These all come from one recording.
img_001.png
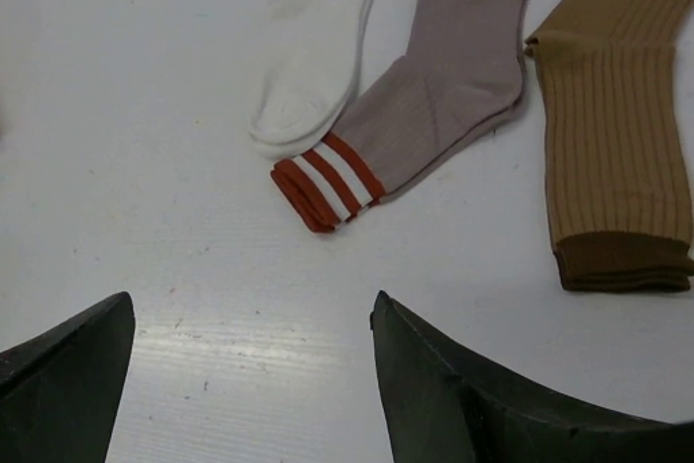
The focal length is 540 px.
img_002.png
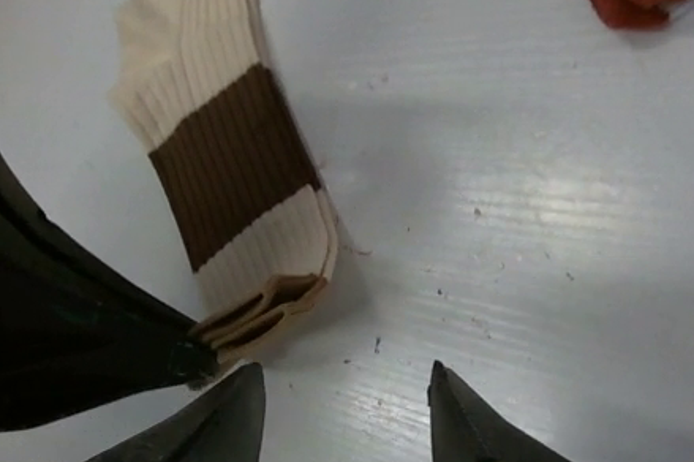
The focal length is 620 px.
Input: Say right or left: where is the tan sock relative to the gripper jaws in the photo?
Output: left
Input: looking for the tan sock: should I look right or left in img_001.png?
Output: right
